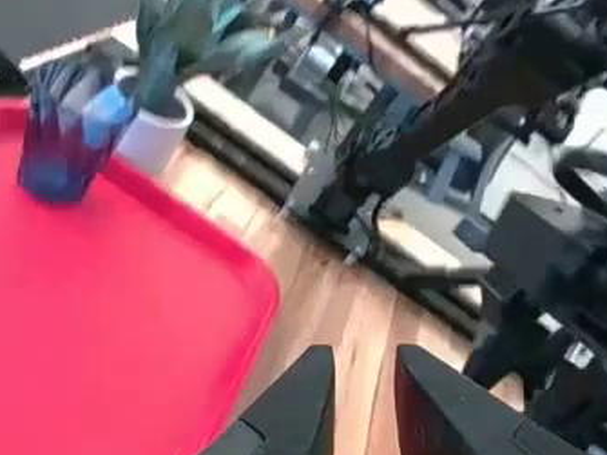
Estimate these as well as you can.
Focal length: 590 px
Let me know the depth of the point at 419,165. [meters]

Its depth is about 0.71 meters.

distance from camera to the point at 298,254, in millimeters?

Close to 746 millimeters.

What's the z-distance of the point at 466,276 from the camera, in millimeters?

Around 789 millimeters.

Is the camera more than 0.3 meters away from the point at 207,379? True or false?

True

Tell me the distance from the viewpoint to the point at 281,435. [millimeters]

Close to 68 millimeters.

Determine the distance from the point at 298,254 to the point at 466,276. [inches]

My estimate is 9 inches.

